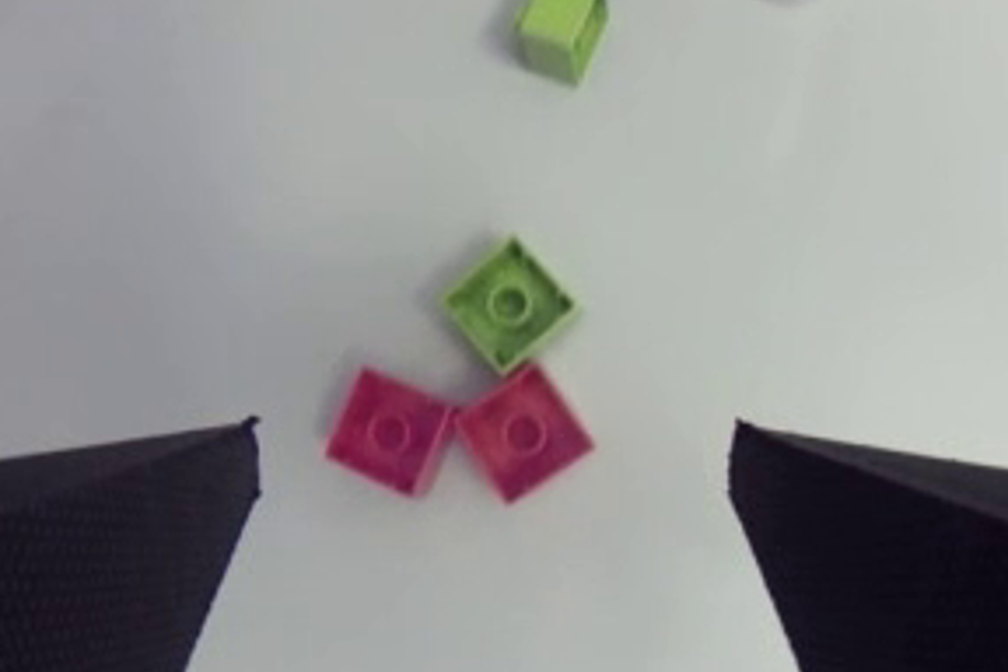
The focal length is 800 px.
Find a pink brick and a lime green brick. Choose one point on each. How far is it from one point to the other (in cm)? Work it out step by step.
Pink brick: pixel (523, 435), depth ≈ 23.6 cm
Lime green brick: pixel (561, 15), depth ≈ 25.5 cm
Gap across the image ≈ 13.4 cm
Depth gap = 25.5 - 23.6 = 1.9 cm
Total distance = √(gap across the image² + depth gap²) = √(13.4² + 1.9²) = 13.5 cm
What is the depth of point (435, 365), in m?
0.263
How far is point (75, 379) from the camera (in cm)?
28.4
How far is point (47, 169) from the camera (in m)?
0.314
